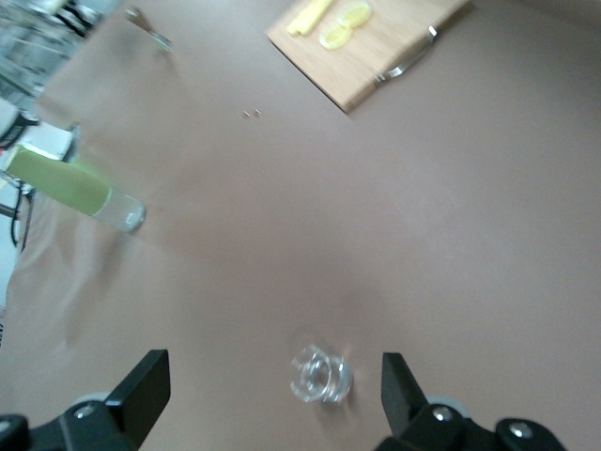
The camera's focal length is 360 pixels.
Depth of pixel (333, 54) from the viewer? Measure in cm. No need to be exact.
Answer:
about 61 centimetres
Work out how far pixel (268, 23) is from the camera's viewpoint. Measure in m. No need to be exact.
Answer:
about 0.80 metres
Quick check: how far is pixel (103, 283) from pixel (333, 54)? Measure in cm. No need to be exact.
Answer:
about 61 centimetres
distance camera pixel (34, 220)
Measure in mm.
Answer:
about 1009 millimetres
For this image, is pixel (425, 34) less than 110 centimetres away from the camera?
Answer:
yes
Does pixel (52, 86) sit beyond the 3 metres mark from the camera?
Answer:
no
